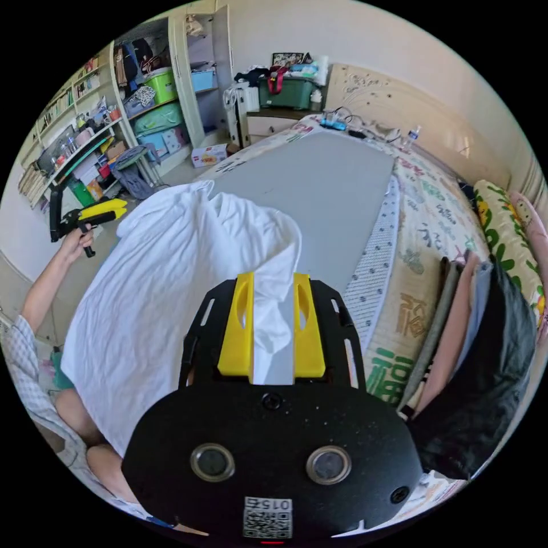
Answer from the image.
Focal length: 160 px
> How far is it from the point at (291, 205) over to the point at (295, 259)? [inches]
8.8
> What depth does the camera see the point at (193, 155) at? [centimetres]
184.9
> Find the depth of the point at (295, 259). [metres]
0.423
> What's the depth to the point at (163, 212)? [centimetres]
53.9
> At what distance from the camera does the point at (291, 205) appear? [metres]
0.523
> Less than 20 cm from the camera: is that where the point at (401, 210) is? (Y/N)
N
